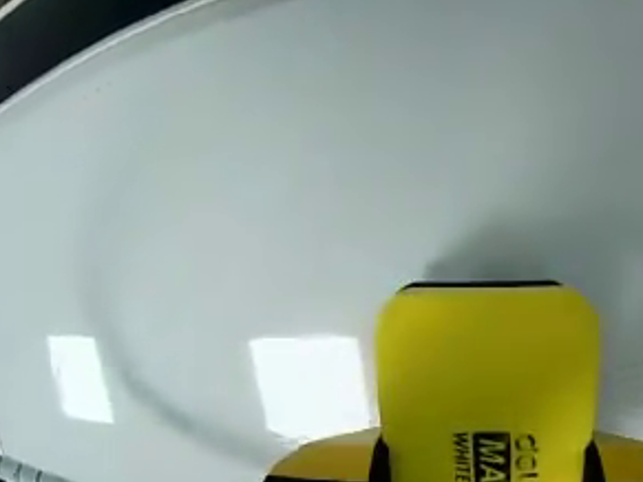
**Question:** What's the range from the camera to the yellow rectangular eraser at (489, 383) (centimetres)? Answer in a sentence.
**Answer:** The z-distance from the camera to the yellow rectangular eraser at (489, 383) is 8.4 cm.

**Question:** Which is further into the scene, the surface at (352, 9) or the surface at (564, 396)? Answer in a sentence.
**Answer:** When the surface at (352, 9) and the surface at (564, 396) are compared by camera distance, the farther is the surface at (352, 9).

**Question:** Measure the yellow rectangular eraser at (489, 383) to the surface at (564, 268), straight line. [centimetres] Answer in a sentence.
**Answer:** The direct distance between the yellow rectangular eraser at (489, 383) and the surface at (564, 268) works out to 5.4 cm.

**Question:** What is the distance between the camera and the surface at (204, 135) (centimetres)? Answer in a sentence.
**Answer:** As far as I can tell, the surface at (204, 135) is 16.2 cm from the camera.

**Question:** Depth reading at the surface at (160, 180) (centimetres)? Answer in a sentence.
**Answer:** The distance from the camera to the surface at (160, 180) comes out to 17.0 cm.

**Question:** depth of the surface at (219, 337)
[centimetres] Answer in a sentence.
**Answer:** Seen from the camera, the surface at (219, 337) lies at a depth of 16.2 cm.

**Question:** I'm checking: the surface at (564, 268) further than 29 cm from the camera? Yes or no?
**Answer:** No.

